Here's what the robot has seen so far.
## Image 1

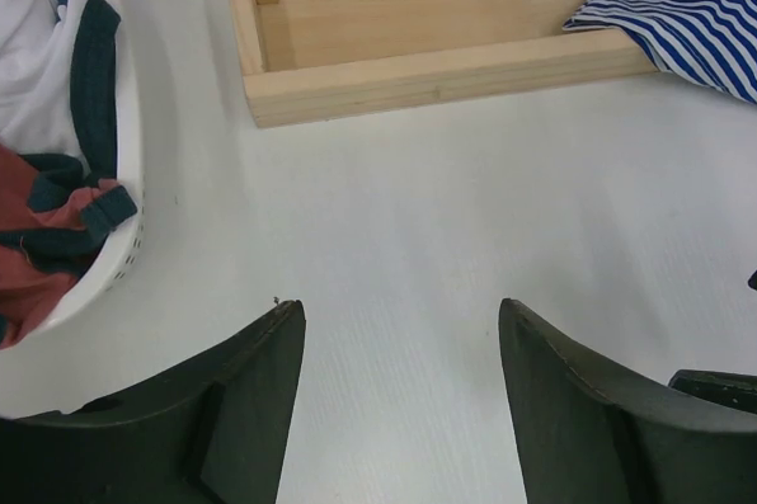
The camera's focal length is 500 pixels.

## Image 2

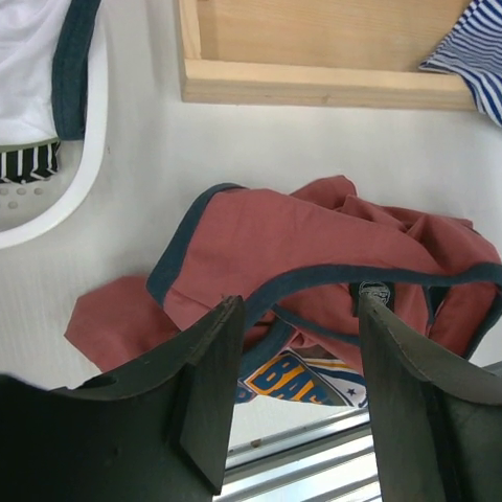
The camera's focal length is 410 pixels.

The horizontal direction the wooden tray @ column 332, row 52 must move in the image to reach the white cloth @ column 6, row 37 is left.
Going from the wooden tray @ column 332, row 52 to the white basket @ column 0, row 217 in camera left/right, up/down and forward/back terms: 26.4 cm to the left, 17.2 cm down and 9.4 cm back.
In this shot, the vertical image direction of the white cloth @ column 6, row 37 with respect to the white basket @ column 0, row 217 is up.
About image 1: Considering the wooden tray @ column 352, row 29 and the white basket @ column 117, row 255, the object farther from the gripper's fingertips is the wooden tray.
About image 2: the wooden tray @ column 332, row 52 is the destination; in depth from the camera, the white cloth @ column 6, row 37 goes farther
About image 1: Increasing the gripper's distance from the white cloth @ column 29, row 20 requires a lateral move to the right.
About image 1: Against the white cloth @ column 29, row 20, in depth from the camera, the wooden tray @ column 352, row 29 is farther.
